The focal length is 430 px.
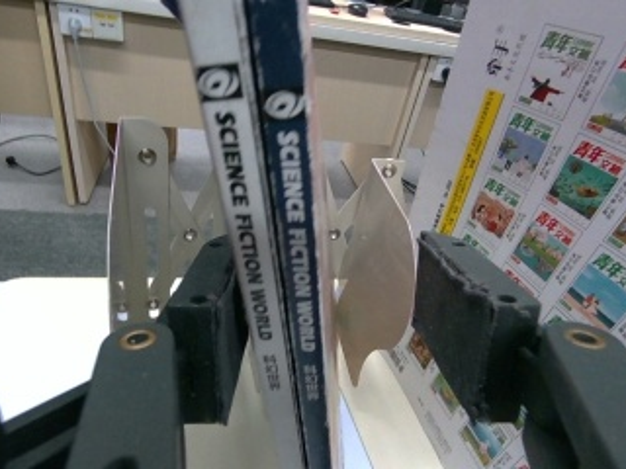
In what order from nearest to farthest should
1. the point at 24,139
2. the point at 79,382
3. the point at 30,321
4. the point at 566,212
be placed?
1. the point at 566,212
2. the point at 79,382
3. the point at 30,321
4. the point at 24,139

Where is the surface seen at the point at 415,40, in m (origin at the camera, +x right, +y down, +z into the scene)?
(0.327, -0.622, 1.363)

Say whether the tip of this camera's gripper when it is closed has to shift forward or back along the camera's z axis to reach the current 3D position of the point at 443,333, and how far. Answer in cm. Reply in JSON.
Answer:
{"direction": "back", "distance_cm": 2.3}

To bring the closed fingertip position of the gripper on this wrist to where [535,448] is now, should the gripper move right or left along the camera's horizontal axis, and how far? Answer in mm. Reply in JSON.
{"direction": "right", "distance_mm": 30}

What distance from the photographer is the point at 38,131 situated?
1.914 metres

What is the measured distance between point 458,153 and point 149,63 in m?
1.296

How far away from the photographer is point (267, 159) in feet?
0.201

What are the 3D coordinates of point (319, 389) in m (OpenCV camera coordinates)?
(0.001, 0.030, 0.082)

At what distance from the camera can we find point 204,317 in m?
0.069

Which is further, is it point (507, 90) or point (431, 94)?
point (431, 94)

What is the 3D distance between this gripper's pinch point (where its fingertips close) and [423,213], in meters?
0.177

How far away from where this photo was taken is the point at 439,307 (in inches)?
3.64

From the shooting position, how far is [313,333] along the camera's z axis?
76mm

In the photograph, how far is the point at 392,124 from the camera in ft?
5.052

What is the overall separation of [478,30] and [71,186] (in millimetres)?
1584

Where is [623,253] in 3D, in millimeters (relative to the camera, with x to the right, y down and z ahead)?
(125, 8, 175)

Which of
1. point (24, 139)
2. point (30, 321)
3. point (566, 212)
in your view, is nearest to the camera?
point (566, 212)

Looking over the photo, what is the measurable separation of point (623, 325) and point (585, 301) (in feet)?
0.055

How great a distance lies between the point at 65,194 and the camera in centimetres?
156.1

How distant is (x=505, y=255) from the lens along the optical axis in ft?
0.743

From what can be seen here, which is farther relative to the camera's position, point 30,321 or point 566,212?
point 30,321

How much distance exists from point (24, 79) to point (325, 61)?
0.926 metres

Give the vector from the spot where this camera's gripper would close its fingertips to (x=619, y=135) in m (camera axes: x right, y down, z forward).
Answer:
(0.117, -0.047, 0.059)

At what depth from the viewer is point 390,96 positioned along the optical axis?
1.473 metres

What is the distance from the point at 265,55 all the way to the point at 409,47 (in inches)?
57.94

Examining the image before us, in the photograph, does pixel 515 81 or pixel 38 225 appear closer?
pixel 515 81

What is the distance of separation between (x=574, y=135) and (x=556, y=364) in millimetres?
160
